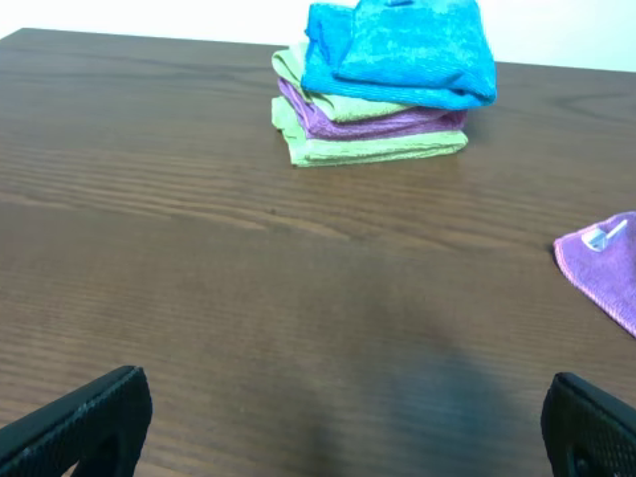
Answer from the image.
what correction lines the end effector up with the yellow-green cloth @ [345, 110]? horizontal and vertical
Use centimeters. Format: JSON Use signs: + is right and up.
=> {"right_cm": 0.1, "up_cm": 1.5}
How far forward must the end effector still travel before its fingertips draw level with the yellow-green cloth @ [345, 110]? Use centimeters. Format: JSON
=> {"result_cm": 27.1}
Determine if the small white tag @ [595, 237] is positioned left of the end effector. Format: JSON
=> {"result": false}
